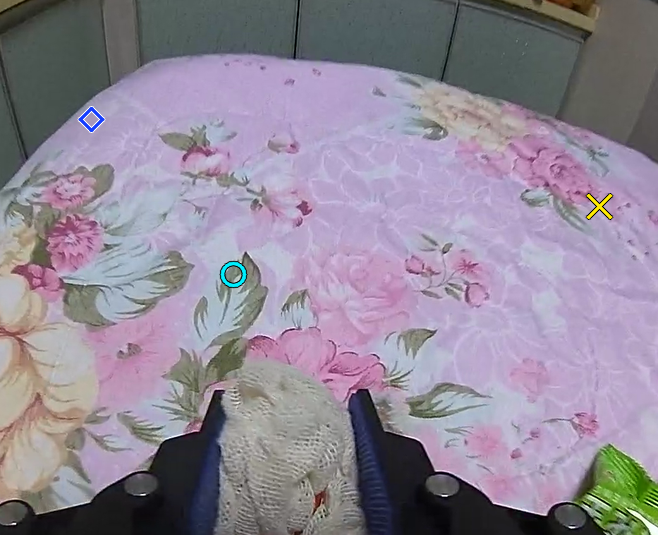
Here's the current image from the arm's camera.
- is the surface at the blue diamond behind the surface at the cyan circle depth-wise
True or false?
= true
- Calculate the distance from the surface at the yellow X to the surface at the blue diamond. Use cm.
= 36.2
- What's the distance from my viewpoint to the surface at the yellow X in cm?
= 27.4
